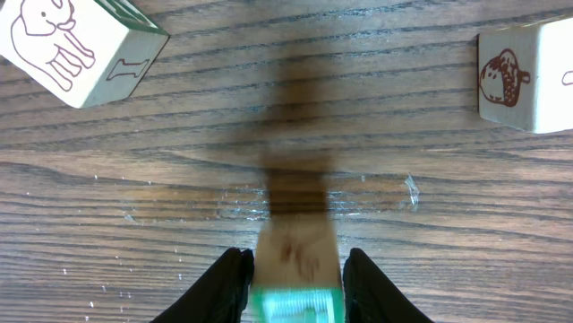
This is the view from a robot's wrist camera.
<question>For the fingertips to meet the elephant drawing located at (68, 45), what sideways, vertical and forward/back shift is required, in centimeters? A rough figure will do. Count right and up and forward as positive.</question>
<answer>[-6, +7, +2]</answer>
<question>For the fingertips to meet the brown fruit-like drawing located at (525, 76), what sideways, vertical and forward/back shift is required, in centimeters? A rough figure will do. Count right and up and forward as positive.</question>
<answer>[+7, +6, +2]</answer>
